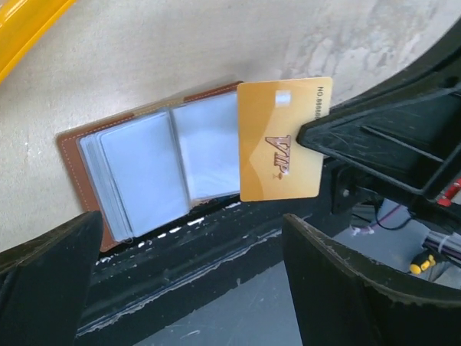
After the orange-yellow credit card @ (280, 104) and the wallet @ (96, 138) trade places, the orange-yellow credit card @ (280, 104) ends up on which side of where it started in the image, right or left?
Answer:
left
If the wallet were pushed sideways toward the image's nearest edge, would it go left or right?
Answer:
left
